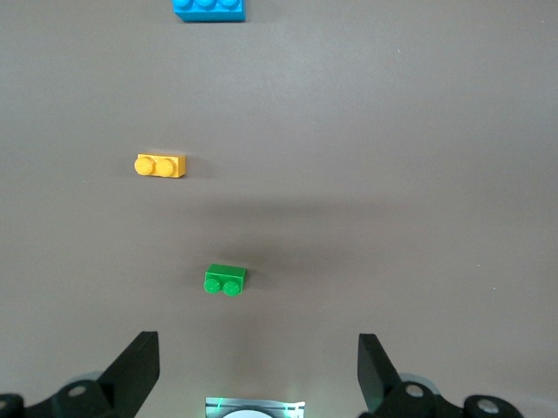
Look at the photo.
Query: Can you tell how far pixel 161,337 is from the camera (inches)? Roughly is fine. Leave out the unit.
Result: 24
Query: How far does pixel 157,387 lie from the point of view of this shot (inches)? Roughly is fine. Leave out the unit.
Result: 26
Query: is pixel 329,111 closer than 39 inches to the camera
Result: Yes
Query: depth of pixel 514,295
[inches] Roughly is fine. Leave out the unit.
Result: 23
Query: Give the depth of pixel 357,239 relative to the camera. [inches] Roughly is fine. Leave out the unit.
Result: 22
